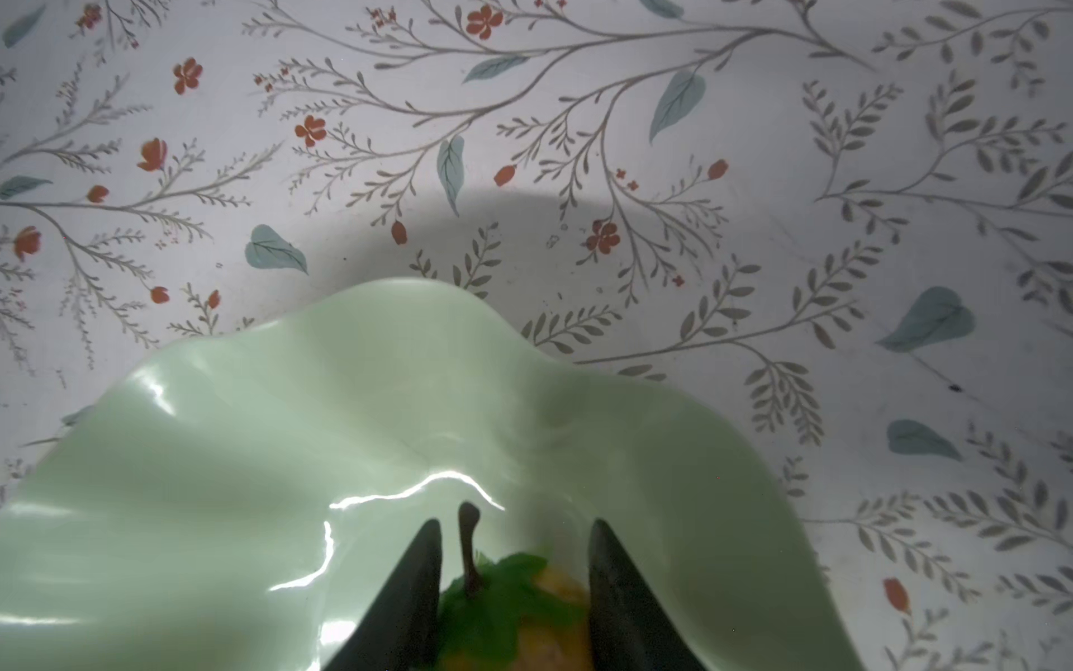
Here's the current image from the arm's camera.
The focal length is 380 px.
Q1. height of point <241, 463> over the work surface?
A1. roughly 0.037 meters

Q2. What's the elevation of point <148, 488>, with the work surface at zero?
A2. roughly 0.051 meters

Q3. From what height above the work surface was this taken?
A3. roughly 0.148 meters

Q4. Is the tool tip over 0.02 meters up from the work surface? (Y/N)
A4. Y

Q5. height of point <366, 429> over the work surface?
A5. roughly 0.027 meters

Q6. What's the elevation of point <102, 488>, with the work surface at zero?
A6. roughly 0.058 meters

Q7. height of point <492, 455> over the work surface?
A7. roughly 0.016 meters

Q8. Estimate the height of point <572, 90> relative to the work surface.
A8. roughly 0.000 meters

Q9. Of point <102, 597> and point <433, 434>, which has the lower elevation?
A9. point <433, 434>

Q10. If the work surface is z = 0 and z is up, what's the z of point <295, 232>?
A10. roughly 0.000 meters

